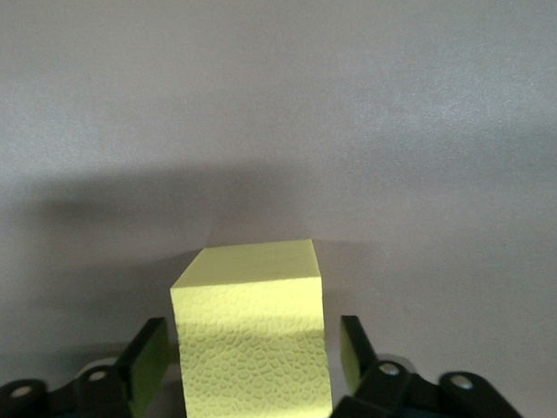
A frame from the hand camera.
Operator: Before grasping the block, what lateral and vertical alignment move is needed?
Robot: Aligning the claw with the block in the gripper's frame takes 0.0 inches to the left and 1.0 inches up.
